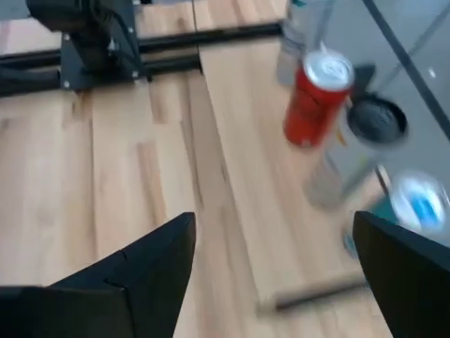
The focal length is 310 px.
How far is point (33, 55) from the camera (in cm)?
50.9
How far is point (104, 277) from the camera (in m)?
0.061
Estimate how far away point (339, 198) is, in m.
0.348
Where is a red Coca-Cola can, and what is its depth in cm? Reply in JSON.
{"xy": [322, 90], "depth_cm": 31.9}
